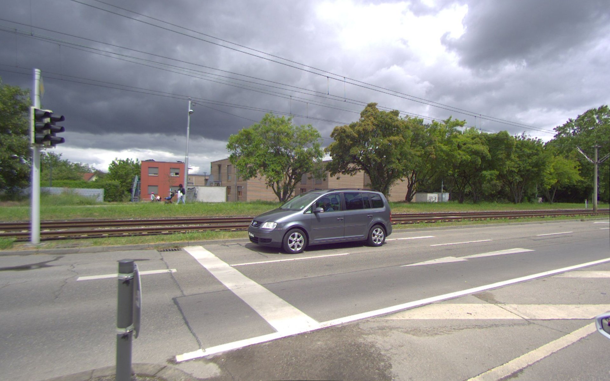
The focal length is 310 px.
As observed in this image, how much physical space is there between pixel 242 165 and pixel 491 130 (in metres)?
27.1

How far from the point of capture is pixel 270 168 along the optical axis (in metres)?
22.2

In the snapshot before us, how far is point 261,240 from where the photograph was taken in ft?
25.9

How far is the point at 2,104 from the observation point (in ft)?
65.6

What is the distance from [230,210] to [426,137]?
63.0 feet

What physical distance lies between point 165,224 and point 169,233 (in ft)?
11.0

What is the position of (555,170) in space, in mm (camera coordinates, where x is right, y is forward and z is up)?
(34821, 43832, 3022)

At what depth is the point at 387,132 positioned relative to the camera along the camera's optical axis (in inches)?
1066

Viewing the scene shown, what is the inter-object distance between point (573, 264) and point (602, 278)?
1.05 meters

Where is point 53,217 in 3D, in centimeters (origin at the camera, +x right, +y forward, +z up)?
(-1150, 1417, -107)

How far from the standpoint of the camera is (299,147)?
2189 cm

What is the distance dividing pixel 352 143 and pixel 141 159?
39.4 meters

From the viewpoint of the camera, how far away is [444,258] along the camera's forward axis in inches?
282

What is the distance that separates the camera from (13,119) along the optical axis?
67.3ft

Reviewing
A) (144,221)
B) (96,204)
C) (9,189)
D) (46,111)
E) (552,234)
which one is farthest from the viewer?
(9,189)

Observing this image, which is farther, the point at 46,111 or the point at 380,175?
the point at 380,175

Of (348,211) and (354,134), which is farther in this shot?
(354,134)

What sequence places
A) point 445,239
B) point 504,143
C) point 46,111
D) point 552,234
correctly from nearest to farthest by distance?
point 46,111 → point 445,239 → point 552,234 → point 504,143

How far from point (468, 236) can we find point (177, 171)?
4961cm

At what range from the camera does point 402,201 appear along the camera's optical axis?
27.7m

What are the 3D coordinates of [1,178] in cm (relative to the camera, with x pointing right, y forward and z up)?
(-1923, 1963, 88)

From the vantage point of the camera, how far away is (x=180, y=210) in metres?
17.7

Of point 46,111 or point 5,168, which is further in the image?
point 5,168
